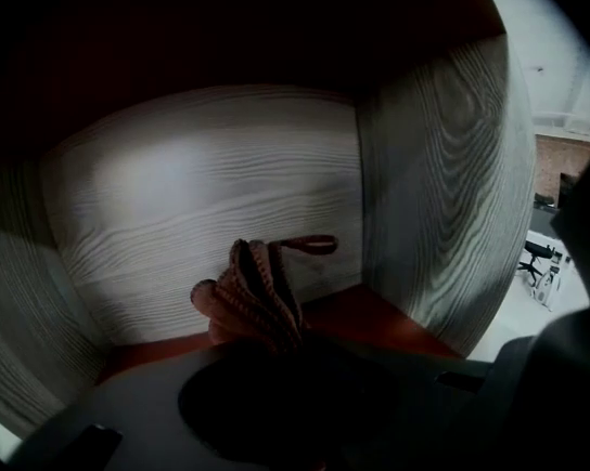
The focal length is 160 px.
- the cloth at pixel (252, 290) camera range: 8.4 centimetres
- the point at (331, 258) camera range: 16.0 centimetres
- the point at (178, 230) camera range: 10.2 centimetres
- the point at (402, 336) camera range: 11.0 centimetres
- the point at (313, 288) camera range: 16.0 centimetres
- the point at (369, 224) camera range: 16.1 centimetres
